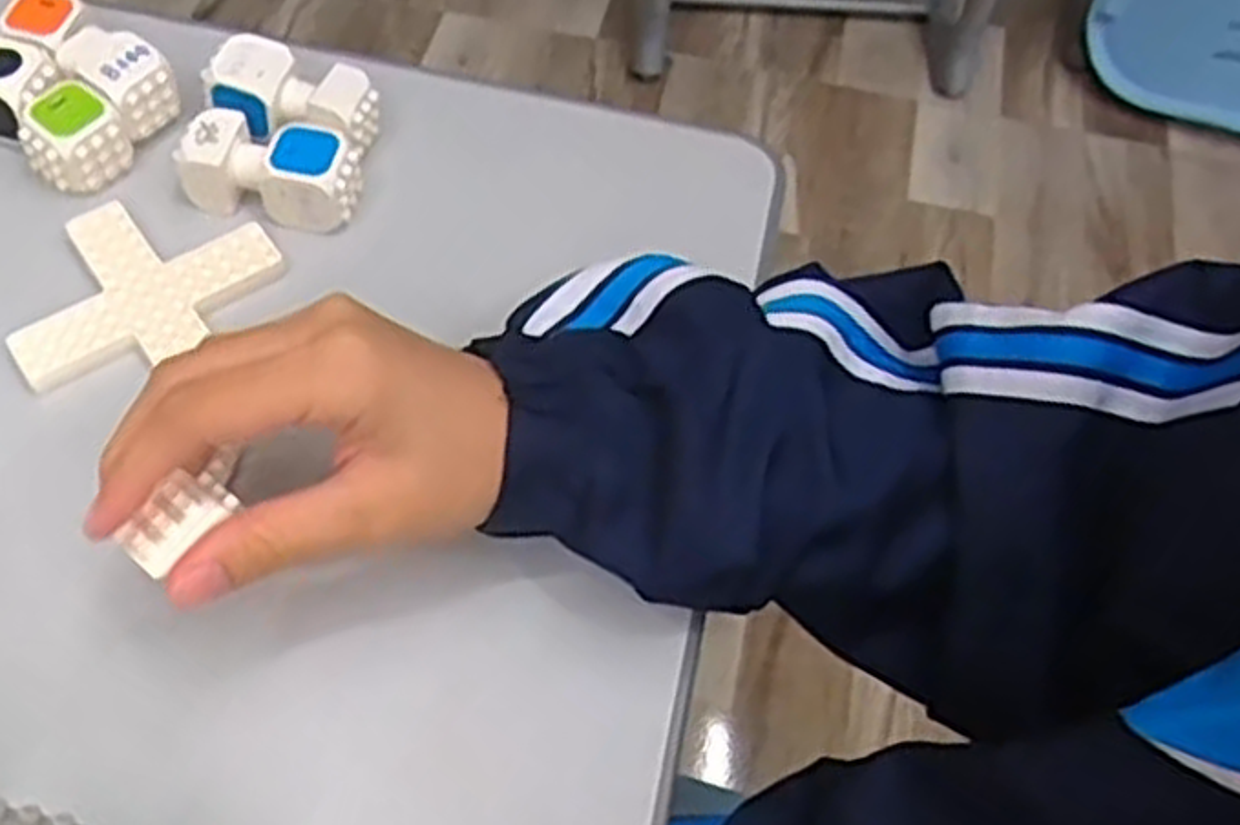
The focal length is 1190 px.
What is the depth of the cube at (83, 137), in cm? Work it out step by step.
Edges: (42, 92), (110, 184)
Actual size: about 4.6 cm
Apparent size = sqrt((110 - 42)^2 + (184 - 92)^2) = 114 px
Depth = focal length * actual size / apparent size = 1190 * 4.6 / 114 = 48.0 cm
